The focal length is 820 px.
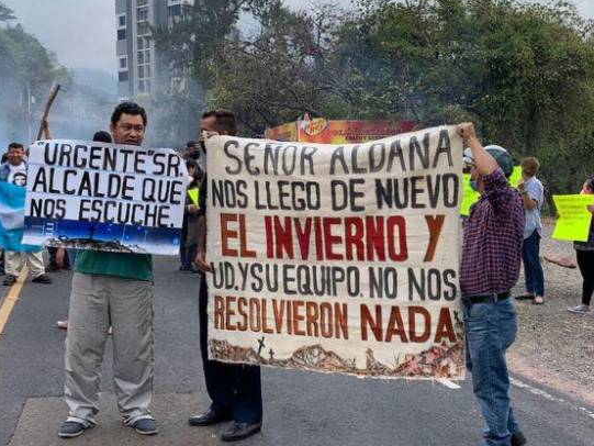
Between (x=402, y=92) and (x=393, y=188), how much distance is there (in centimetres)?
1865

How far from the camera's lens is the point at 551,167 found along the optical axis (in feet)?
91.3

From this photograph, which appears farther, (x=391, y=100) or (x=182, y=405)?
(x=391, y=100)

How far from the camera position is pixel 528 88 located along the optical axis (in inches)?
877

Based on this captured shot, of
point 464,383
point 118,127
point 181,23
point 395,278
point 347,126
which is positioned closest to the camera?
point 395,278

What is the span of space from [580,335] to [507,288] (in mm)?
4819

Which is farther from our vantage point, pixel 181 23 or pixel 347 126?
pixel 181 23

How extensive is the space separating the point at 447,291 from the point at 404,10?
64.2 ft

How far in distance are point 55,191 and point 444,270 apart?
245cm

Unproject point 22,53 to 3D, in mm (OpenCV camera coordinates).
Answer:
(-25199, -15574, 74120)

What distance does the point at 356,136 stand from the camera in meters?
19.4

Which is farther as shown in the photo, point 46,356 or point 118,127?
point 46,356

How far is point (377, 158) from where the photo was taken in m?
4.44

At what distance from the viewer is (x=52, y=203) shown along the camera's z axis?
5095 mm

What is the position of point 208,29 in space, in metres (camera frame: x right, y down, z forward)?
(-5.44, -11.86, 49.76)

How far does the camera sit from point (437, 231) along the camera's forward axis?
4.31 m

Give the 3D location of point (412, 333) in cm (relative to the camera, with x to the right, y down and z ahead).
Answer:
(60, 57, 433)

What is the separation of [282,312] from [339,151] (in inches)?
37.6

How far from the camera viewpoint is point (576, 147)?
27.1 meters

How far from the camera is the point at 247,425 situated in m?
5.13

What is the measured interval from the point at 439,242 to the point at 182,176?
1.77m

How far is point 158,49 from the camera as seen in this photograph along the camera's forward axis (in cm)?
5238

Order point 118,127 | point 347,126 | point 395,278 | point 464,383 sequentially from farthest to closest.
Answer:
point 347,126, point 464,383, point 118,127, point 395,278
